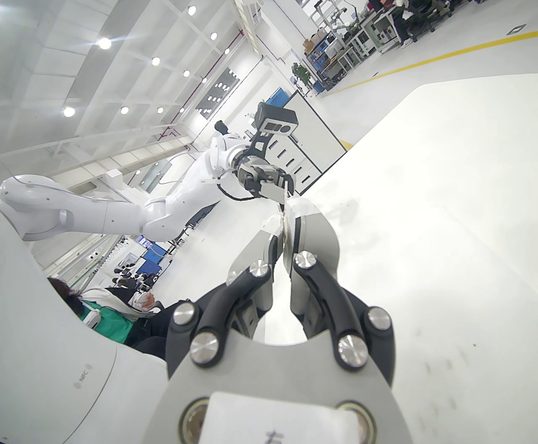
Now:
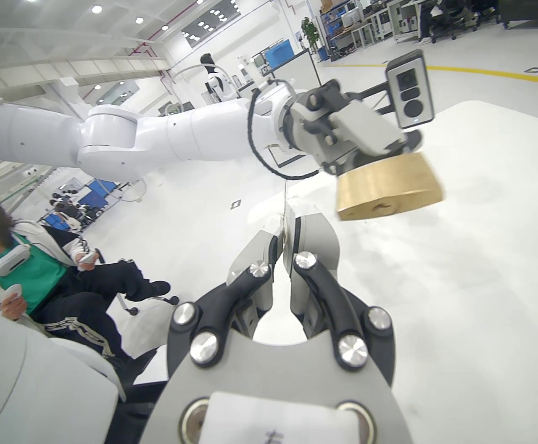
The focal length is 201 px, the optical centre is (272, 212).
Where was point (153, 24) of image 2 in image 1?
[172, 110]
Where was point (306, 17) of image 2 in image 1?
[294, 63]
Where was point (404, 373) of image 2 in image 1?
[375, 294]
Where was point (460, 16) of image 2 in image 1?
[431, 9]
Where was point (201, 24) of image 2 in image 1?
[209, 98]
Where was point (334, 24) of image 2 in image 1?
[320, 59]
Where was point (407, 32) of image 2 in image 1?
[387, 42]
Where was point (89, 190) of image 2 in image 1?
[144, 260]
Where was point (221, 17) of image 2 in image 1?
[224, 87]
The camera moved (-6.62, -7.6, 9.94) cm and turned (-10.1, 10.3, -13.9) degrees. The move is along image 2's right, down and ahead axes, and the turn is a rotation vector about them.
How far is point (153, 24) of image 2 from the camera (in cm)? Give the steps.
In image 1: (172, 110)
Lens distortion: too large to triangulate
Estimated depth ≈ 481.5 cm
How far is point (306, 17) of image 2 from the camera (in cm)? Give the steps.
In image 1: (294, 63)
Lens distortion: too large to triangulate
Estimated depth ≈ 492.0 cm
